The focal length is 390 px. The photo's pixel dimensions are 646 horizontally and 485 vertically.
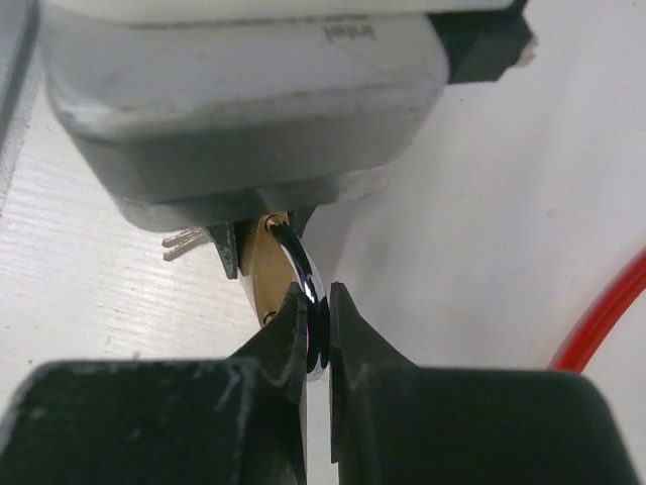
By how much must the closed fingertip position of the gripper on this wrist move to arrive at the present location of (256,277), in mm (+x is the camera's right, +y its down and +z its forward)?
(-26, -5, 10)

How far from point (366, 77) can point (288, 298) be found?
0.295 feet

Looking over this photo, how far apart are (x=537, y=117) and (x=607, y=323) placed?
114 millimetres

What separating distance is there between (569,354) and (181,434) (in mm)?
229

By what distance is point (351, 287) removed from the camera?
0.695 ft

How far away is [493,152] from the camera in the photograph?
20.9 centimetres

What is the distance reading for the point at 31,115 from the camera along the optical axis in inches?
8.59

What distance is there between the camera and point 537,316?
0.208 m

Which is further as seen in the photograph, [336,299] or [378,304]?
[378,304]

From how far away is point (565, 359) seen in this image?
0.675 ft

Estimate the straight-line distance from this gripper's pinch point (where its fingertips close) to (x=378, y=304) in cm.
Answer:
7.0

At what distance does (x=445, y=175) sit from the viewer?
0.210 m

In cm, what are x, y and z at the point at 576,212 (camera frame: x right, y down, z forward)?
(13.5, -1.7, 20.8)

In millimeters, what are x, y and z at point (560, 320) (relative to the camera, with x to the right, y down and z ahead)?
(126, 40, 208)

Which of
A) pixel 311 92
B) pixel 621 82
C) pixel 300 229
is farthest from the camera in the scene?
pixel 621 82

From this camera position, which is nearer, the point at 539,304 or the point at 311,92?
the point at 311,92

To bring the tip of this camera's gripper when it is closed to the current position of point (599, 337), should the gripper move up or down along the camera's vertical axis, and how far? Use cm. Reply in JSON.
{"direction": "down", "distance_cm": 3.0}

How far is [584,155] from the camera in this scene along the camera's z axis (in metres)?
0.208

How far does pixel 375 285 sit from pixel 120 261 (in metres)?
0.141

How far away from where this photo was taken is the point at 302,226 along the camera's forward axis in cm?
17.3

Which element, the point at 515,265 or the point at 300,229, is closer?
the point at 300,229

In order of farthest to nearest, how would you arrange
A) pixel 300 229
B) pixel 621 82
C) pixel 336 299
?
1. pixel 621 82
2. pixel 300 229
3. pixel 336 299

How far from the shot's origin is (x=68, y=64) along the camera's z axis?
0.104 feet

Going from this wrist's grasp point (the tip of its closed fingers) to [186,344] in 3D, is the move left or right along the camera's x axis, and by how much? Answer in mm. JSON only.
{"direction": "left", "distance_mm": 74}

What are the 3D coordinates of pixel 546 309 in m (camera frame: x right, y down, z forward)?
(0.119, 0.034, 0.208)

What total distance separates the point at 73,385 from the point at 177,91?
1.07 inches

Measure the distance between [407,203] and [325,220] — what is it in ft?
0.147
